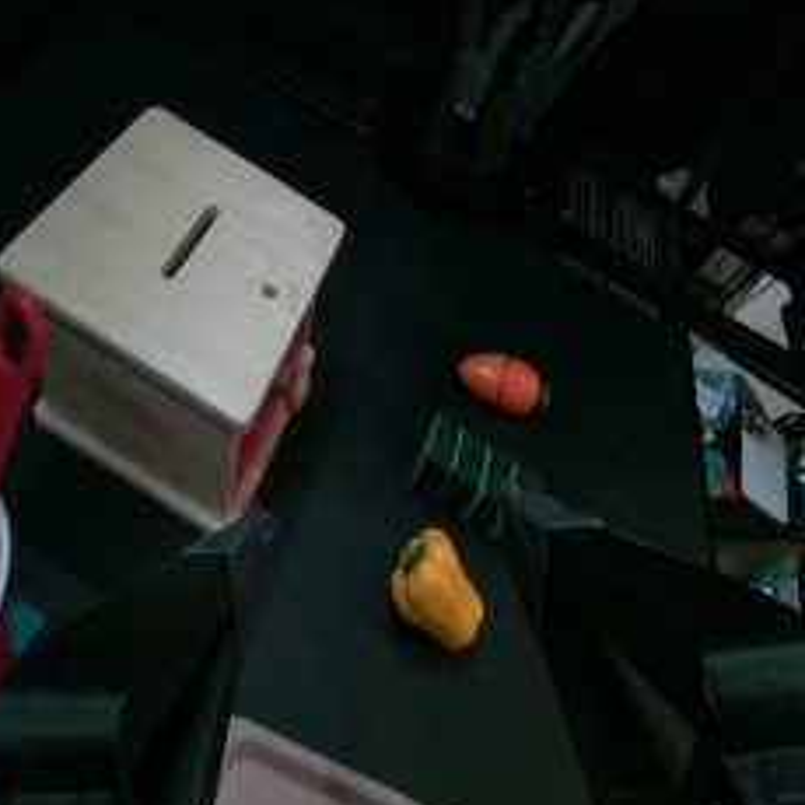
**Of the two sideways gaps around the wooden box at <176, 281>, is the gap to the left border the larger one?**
No.

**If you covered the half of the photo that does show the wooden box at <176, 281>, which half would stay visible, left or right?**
Right.

